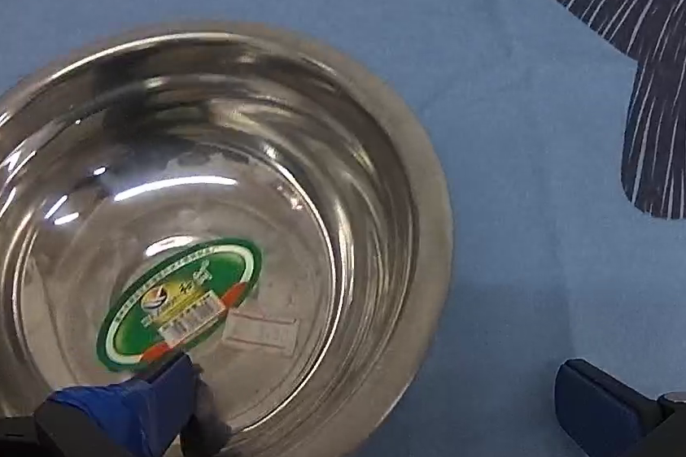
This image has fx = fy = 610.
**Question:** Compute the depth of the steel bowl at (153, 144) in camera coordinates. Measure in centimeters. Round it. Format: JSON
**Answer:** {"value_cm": 17}

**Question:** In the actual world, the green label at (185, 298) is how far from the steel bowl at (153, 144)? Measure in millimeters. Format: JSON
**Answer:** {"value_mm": 49}

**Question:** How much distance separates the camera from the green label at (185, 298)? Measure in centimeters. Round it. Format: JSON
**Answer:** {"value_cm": 16}

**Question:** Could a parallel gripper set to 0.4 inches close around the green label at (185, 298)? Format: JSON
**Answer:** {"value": false}

